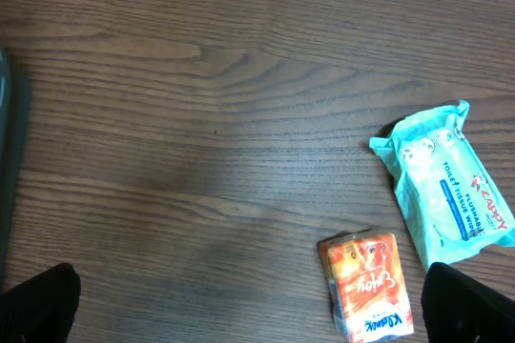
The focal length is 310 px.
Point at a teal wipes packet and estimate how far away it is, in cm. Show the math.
Position in the image: (453, 205)
Opposite edges: (415, 115), (472, 255)
Size in pixels = sqrt((472 - 415)^2 + (255 - 115)^2) = 151 px
Physical size ≈ 11.5 cm
Distance from the camera = focal length * physical size / size in pixels = 310 * 11.5 / 151 = 23.6 cm
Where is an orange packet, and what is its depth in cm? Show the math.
Position in the image: (360, 255)
Opposite edges: (331, 294), (403, 280)
Size in pixels = sqrt((403 - 331)^2 + (294 - 280)^2) = 73 px
Physical size ≈ 5.4 cm
Distance from the camera = focal length * physical size / size in pixels = 310 * 5.4 / 73 = 22.9 cm
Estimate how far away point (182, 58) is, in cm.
25.6
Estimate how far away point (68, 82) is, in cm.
25.4
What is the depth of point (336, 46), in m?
0.26
